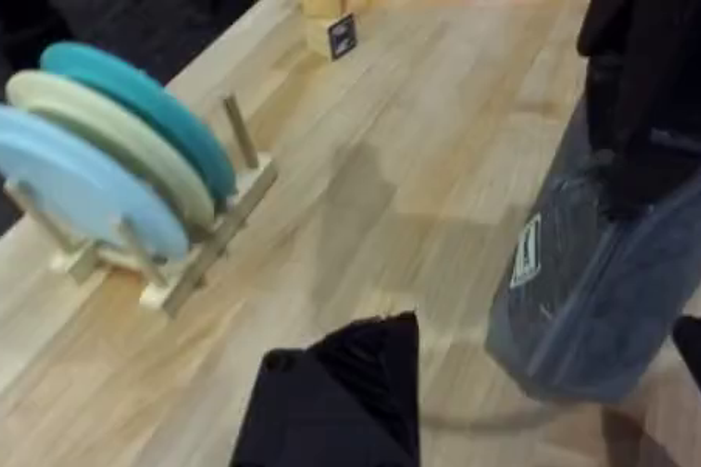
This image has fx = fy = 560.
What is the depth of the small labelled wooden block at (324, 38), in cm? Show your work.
Actual span ~ 4.1 cm
Edge pixels: (307, 41), (356, 35)
Span in the image = sqrt((356 - 307)**2 + (41 - 35)**2) = 49 px
Distance from the camera = focal length * actual span / span in the image = 560 * 4.1 / 49 = 46.9 cm
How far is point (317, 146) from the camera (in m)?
0.408
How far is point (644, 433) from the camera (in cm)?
27.8
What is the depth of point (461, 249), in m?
0.350
